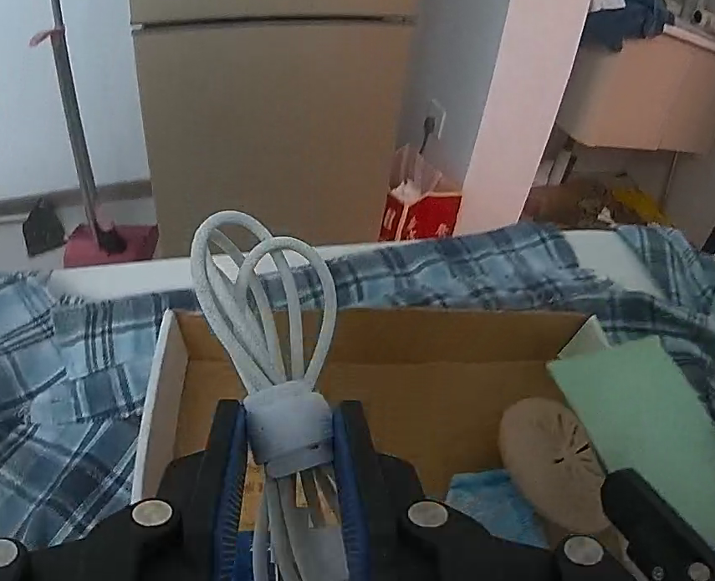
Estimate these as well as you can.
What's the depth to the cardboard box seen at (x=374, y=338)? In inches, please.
It's 10.6in away.

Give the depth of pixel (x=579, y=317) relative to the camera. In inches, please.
That's 11.2in.

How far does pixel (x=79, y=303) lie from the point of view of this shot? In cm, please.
Around 27.9cm.

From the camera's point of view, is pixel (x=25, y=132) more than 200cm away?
nope

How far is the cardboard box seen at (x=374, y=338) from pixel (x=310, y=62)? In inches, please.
My estimate is 29.4in.

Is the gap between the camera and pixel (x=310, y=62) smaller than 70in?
yep

